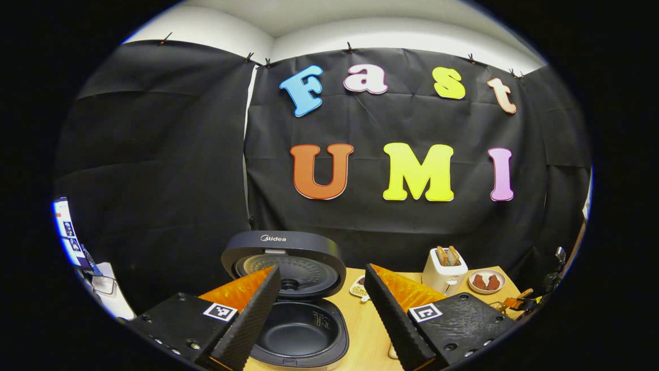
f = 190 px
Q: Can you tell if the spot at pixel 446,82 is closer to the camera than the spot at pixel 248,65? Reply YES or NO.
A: YES
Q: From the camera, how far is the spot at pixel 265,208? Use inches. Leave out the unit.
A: 37.3
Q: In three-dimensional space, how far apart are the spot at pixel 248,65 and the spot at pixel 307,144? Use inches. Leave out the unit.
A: 30.6
